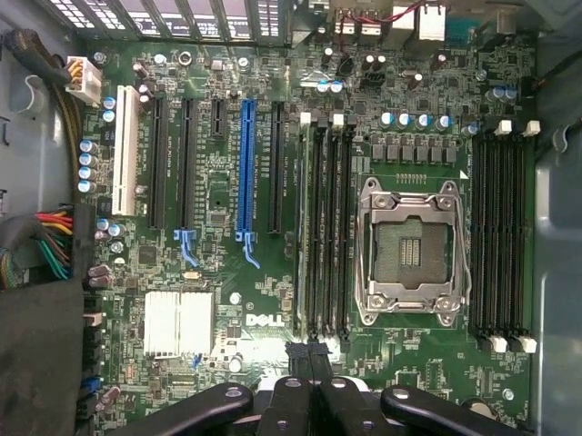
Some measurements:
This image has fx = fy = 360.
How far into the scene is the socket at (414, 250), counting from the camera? Close to 250 mm.
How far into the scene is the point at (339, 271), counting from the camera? Close to 249 mm.
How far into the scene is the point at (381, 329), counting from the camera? Close to 250 mm.
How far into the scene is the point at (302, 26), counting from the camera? Close to 247 mm.
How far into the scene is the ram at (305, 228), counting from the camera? Close to 247 mm.
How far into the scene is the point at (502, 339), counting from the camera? Close to 236 mm.
